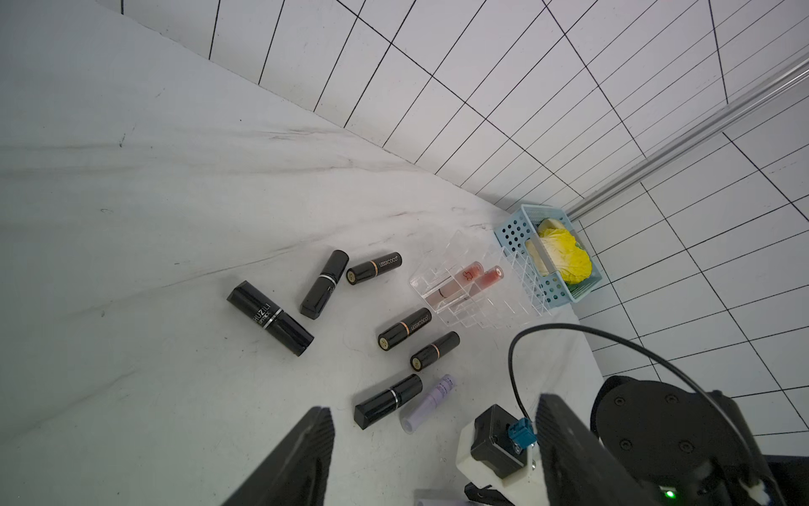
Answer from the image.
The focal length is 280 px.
Only counting the approach direction, the lavender lipstick near (429, 403) is forward of the fingertip plane by 15 centimeters.
Aligning the TCP with the lavender lipstick near (429, 403) requires a shift to the right.
